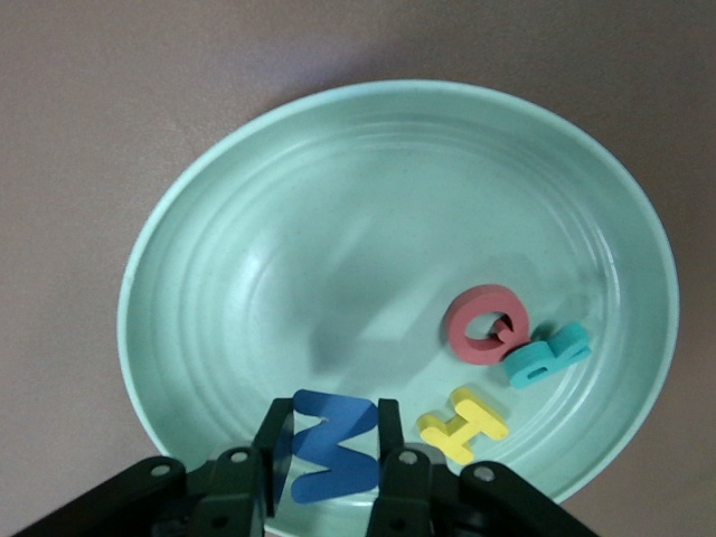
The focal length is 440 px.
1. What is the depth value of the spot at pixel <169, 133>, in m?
The spot at pixel <169, 133> sits about 0.148 meters away.
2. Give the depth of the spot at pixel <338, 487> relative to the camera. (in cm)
Close to 14.3 centimeters.
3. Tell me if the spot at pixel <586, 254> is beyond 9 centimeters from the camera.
yes
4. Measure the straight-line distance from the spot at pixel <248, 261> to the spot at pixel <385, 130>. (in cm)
Just about 6.9 centimeters.
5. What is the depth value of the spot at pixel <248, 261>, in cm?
The spot at pixel <248, 261> sits about 16.3 centimeters away.
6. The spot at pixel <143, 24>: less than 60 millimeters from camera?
no
